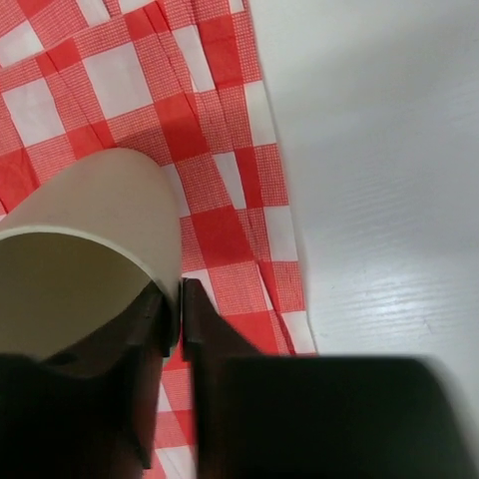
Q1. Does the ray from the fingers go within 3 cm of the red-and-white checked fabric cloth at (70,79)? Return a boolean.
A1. false

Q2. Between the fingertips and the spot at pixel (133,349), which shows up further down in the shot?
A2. the spot at pixel (133,349)

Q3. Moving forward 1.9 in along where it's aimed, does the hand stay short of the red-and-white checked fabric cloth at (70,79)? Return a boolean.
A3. true

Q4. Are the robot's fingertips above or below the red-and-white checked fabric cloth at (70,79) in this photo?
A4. below

